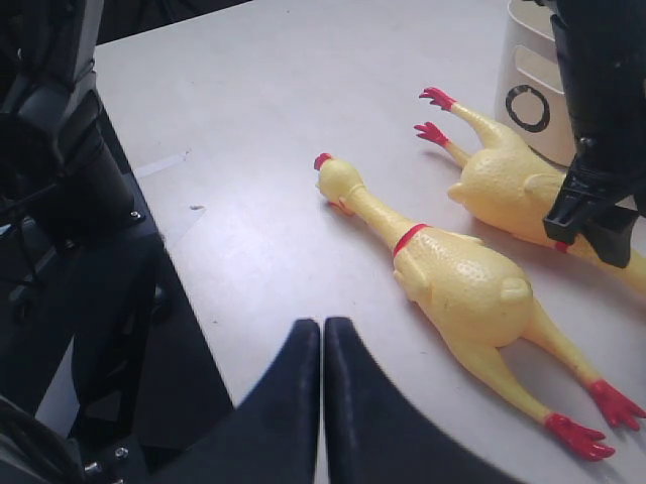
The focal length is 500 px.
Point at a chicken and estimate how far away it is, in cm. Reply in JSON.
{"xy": [476, 296], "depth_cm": 39.2}
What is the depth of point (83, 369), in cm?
45.7
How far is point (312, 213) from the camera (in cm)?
56.1
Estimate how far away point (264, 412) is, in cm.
7.7
